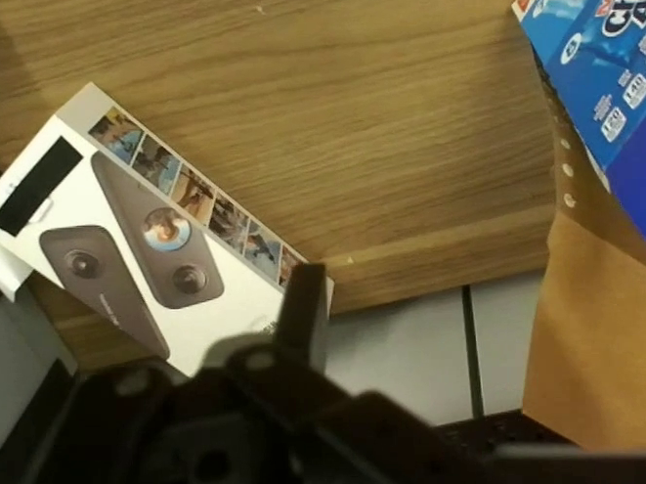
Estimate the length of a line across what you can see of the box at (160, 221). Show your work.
True size ~ 12.1 cm
Opposite edges: (90, 307), (201, 172)
Apparent size = sqrt((201 - 90)**2 + (307 - 172)**2) = 175 px
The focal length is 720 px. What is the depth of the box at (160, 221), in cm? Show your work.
Depth = focal length * true size / apparent size = 720 * 12.1 / 175 = 49.8 cm
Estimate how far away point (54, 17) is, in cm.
46.8
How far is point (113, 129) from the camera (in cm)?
47.3
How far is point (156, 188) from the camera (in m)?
0.47
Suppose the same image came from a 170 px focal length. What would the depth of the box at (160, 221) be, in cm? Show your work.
Depth = focal length * true size / apparent size = 170 * 12.1 / 175 = 11.8 cm
